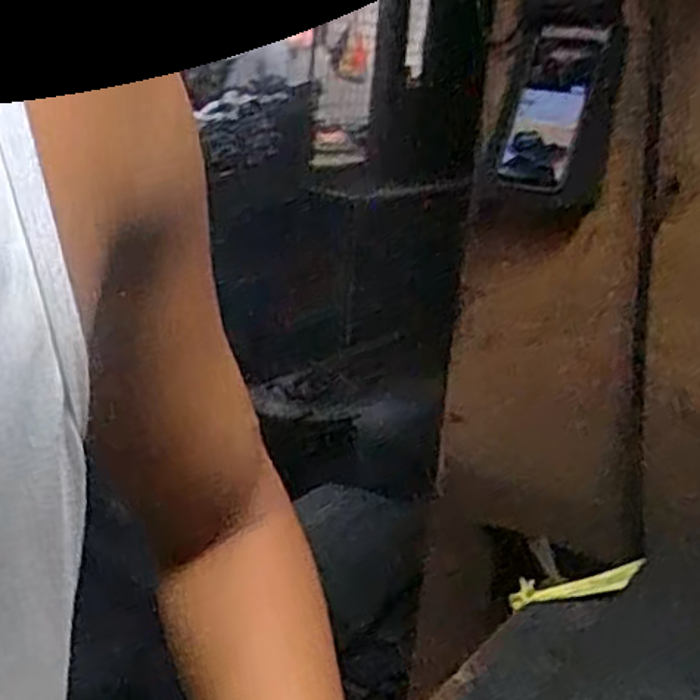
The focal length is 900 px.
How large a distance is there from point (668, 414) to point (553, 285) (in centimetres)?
19.7

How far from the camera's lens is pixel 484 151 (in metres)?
1.009

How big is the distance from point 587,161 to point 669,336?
226mm

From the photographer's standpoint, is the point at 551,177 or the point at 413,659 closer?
the point at 551,177

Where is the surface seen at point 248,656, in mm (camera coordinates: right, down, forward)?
(-48, 145, 424)

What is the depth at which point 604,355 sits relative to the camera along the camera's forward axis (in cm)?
99.9

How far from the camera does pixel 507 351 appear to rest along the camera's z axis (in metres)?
1.064

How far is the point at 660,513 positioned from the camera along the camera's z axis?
0.982 meters

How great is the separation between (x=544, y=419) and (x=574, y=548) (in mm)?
168

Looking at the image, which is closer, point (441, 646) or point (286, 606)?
point (286, 606)

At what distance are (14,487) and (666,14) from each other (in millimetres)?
818

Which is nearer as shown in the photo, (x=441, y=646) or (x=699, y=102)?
(x=699, y=102)

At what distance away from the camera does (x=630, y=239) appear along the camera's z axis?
3.096 ft

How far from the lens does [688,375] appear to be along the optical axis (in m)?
1.017

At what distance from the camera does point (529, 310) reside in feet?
3.401

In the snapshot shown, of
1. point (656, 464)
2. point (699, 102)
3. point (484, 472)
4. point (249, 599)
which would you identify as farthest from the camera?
point (484, 472)

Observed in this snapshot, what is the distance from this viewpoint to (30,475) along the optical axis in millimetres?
254

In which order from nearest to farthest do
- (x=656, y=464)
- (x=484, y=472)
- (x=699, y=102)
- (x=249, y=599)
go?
(x=249, y=599) → (x=699, y=102) → (x=656, y=464) → (x=484, y=472)

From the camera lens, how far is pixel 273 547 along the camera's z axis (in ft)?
1.482

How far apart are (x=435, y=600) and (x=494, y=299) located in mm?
448

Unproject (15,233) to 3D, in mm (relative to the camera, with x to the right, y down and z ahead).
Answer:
(-87, -30, 240)

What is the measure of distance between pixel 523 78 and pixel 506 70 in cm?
2.6

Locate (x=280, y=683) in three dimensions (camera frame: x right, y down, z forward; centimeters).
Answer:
(-3.2, 15.5, 41.5)
